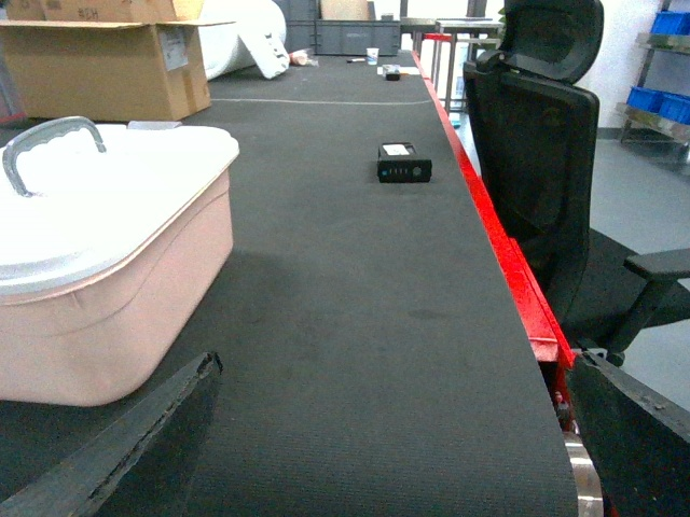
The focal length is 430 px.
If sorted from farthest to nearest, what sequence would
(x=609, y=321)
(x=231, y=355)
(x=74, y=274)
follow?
(x=609, y=321)
(x=231, y=355)
(x=74, y=274)

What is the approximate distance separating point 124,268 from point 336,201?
0.473 m

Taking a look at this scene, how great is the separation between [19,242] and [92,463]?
10.69 inches

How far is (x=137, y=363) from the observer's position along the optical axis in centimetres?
34.5

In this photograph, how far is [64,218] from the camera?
30.6 centimetres

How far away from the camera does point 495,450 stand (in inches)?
12.98

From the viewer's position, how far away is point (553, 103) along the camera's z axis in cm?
81.6

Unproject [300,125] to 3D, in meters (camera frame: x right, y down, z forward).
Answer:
(-0.144, -0.398, 1.206)

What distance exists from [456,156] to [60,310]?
84.8 cm

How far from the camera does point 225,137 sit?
0.480 metres

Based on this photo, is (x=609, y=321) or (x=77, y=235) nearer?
(x=77, y=235)

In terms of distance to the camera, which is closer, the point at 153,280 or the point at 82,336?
the point at 82,336

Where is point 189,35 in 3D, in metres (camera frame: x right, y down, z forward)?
(-0.475, -0.681, 1.253)

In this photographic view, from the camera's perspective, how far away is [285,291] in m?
0.505

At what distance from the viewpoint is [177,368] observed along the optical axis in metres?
0.395

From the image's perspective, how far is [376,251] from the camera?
1.940ft

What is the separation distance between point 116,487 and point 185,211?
0.357m
